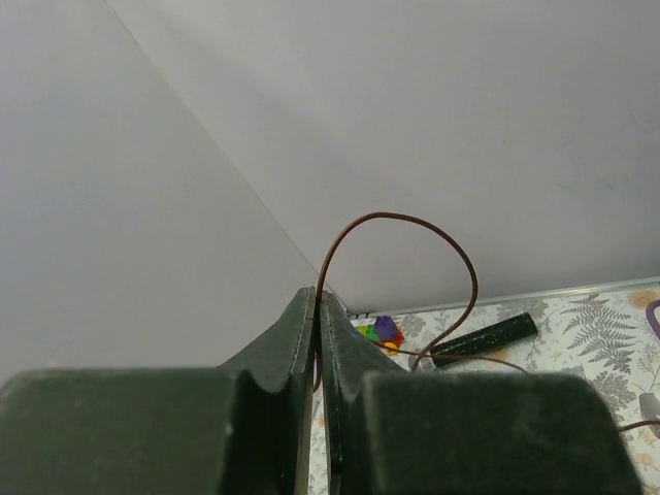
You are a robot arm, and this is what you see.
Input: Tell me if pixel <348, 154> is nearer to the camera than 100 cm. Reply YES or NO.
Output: YES
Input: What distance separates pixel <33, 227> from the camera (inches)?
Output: 20.5 in from the camera.
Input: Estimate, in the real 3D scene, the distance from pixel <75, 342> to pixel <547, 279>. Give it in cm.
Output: 79.5 cm or so.
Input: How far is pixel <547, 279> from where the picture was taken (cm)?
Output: Estimated at 76.7 cm.
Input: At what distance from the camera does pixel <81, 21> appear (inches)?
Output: That's 24.6 in.
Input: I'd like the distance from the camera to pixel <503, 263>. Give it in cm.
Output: About 77.5 cm.
